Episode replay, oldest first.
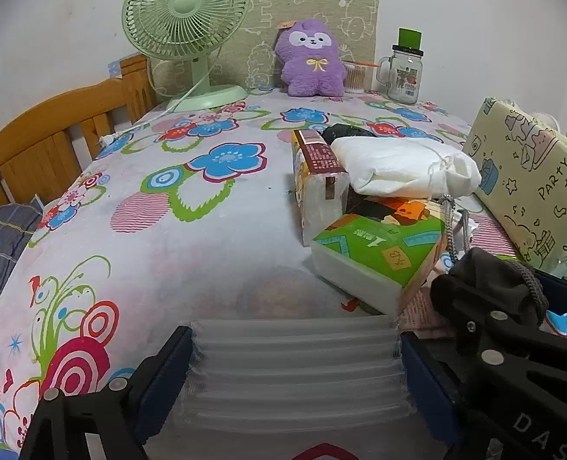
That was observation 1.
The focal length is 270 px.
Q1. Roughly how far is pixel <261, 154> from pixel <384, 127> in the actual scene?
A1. approx 7.8 inches

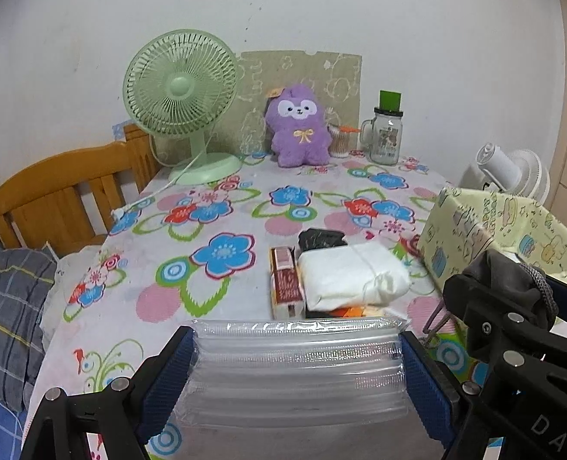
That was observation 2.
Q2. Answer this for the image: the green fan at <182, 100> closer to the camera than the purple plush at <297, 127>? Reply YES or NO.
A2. YES

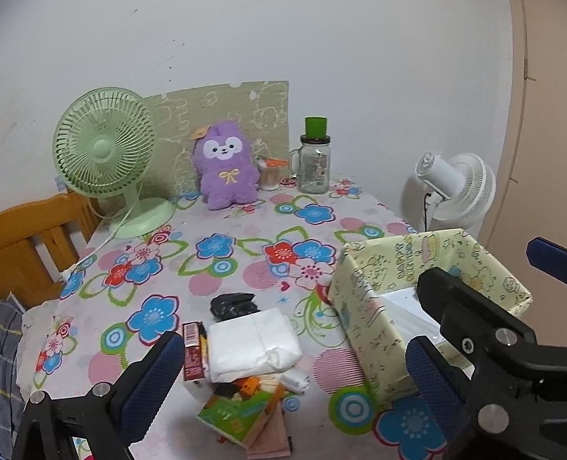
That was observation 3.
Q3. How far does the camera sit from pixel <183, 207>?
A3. Somewhere near 24.3 inches.

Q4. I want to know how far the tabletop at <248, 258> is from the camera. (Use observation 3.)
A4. Roughly 17.0 inches from the viewpoint.

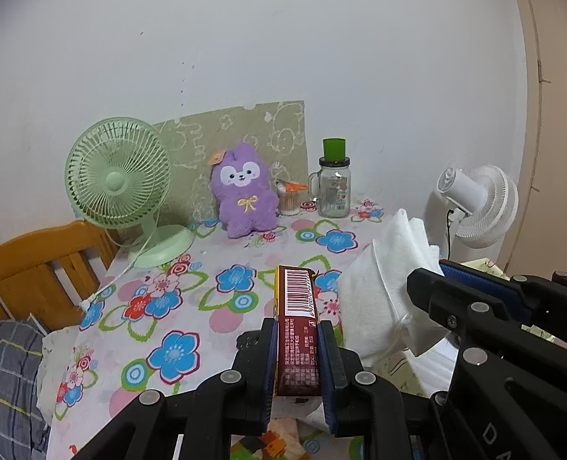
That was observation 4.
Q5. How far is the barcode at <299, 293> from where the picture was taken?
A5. It's roughly 5.0 inches from the lens.

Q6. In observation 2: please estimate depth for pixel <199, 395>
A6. I'd estimate 3.5 inches.

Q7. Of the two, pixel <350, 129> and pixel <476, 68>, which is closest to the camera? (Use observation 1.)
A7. Pixel <350, 129> is closest.

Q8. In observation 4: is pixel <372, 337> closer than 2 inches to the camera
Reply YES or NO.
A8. NO

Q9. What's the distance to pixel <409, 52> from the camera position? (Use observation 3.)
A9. 25.4 inches or so.

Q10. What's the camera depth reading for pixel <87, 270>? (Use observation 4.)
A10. 24.9 inches from the camera.

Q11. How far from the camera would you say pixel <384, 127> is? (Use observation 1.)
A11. I'd say 13.7 inches.

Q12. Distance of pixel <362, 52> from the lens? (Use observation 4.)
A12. The camera is 23.2 inches from pixel <362, 52>.

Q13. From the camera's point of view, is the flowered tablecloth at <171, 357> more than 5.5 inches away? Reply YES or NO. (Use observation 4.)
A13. YES

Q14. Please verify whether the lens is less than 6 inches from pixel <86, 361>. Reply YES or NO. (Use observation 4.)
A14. NO

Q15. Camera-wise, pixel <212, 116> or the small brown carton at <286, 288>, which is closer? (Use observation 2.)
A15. The closer one is the small brown carton at <286, 288>.

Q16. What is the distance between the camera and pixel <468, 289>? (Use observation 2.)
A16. Roughly 3.7 inches from the viewpoint.

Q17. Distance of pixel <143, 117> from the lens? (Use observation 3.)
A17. Roughly 15.8 inches.

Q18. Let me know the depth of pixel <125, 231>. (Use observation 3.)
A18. Somewhere near 20.2 inches.

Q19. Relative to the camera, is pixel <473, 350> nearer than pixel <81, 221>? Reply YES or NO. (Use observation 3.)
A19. YES

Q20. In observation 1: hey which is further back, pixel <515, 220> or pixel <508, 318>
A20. That would be pixel <515, 220>.

